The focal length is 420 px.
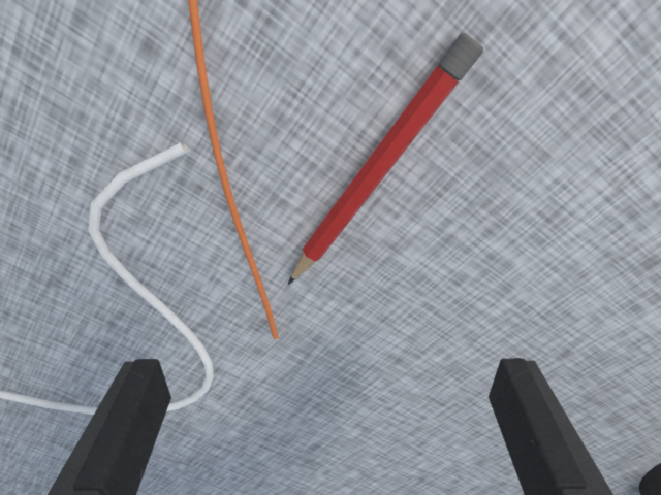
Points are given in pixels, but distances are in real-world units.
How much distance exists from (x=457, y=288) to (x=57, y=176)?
195 millimetres

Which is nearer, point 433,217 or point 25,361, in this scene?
point 433,217

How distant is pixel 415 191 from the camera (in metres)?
0.185

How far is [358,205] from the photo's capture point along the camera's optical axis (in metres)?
0.179

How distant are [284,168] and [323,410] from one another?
0.172 metres

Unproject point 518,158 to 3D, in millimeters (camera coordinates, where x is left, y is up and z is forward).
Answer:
(-78, 37, 175)

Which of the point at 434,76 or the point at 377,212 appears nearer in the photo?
the point at 434,76

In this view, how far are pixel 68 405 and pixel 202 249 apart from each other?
169 mm

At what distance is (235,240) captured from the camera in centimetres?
20.3

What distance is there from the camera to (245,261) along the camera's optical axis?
21.0cm

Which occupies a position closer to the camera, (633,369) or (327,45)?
(327,45)

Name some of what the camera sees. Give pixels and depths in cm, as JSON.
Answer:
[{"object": "pencil", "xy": [391, 147], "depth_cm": 16.4}]

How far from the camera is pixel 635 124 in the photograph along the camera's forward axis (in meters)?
0.165

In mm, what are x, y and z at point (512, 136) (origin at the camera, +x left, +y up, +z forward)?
(-74, 45, 170)

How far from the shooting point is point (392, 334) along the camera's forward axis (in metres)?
0.236

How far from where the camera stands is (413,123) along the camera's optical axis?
0.520 ft

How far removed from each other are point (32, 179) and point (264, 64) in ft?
0.392

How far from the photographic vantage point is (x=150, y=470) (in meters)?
0.329
